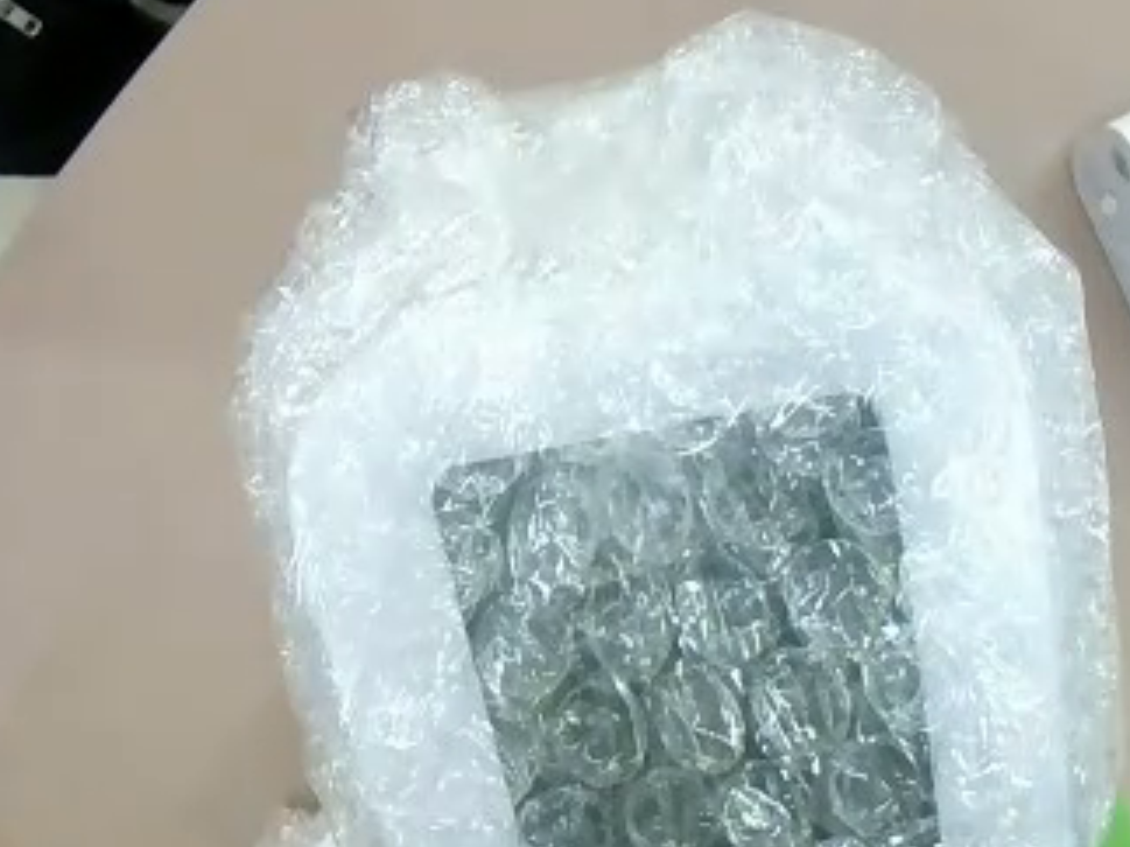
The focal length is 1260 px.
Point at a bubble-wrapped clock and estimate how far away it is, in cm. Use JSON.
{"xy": [676, 425], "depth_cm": 10.3}
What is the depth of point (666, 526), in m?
0.105
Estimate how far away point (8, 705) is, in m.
0.425
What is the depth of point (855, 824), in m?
0.112
